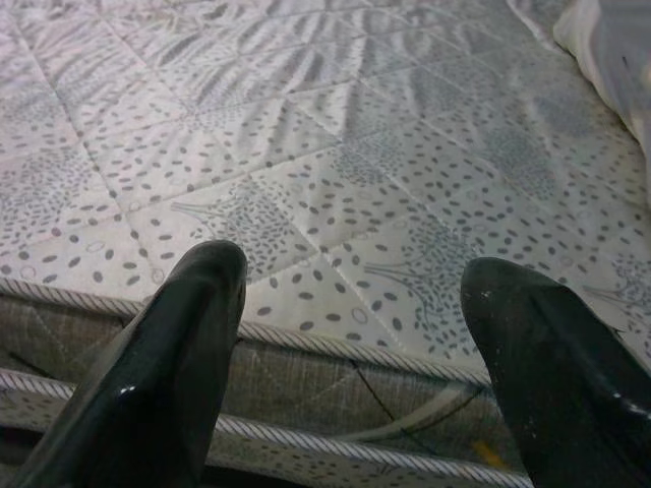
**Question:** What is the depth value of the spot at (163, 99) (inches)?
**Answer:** about 15.7 inches

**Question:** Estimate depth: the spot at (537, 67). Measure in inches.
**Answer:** about 22.1 inches

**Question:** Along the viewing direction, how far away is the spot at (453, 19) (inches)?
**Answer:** about 25.6 inches

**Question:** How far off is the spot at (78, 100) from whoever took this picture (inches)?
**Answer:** about 15.1 inches

